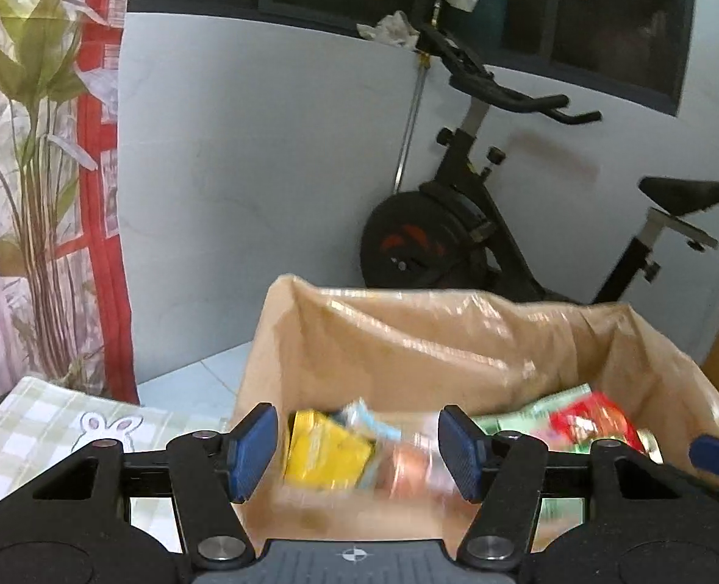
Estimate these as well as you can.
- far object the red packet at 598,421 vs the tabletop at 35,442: The tabletop
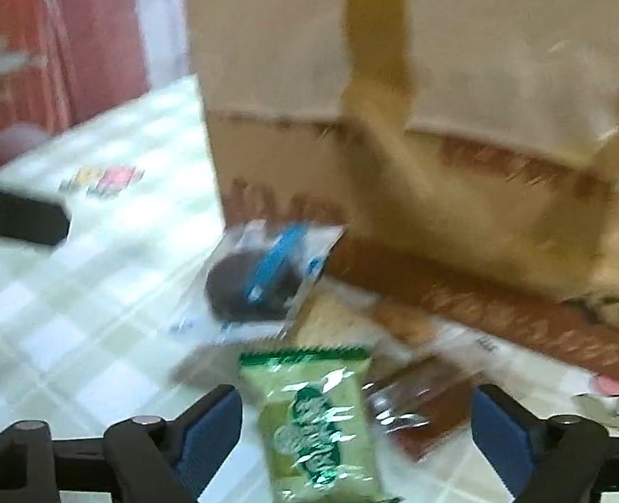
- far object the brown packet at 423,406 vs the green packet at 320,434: The brown packet
